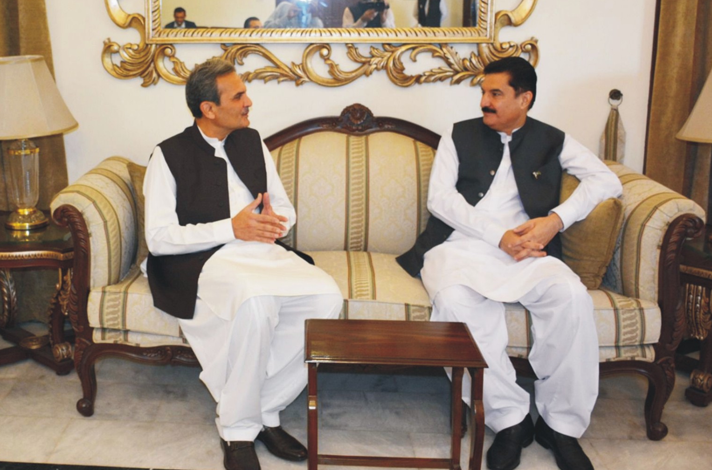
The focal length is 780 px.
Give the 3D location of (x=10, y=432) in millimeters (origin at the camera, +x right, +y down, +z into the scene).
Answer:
(-1236, 704, 2766)

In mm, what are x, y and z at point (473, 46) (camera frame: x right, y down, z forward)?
(530, -849, 3539)

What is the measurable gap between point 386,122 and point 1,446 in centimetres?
202

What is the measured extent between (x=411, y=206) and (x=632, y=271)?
0.97 meters

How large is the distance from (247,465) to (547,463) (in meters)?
1.01

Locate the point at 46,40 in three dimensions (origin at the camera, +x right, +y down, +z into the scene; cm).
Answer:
(-138, -86, 345)

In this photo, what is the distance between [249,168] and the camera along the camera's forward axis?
9.51ft

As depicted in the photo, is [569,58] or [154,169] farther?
[569,58]

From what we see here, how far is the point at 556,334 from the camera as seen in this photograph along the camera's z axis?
2.66 m

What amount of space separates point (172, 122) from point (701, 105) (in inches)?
89.9

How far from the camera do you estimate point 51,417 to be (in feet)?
9.49

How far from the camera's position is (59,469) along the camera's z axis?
8.34 feet

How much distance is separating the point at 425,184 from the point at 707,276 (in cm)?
117

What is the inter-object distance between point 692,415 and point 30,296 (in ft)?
9.81

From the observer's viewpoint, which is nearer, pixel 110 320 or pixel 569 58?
pixel 110 320

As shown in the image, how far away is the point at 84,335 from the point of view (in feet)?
9.43

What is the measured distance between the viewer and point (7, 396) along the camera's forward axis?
10.0ft

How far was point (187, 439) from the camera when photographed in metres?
2.76

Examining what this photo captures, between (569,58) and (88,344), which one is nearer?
(88,344)

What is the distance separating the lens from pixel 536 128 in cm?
309

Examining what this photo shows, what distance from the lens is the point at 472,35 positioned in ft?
11.4
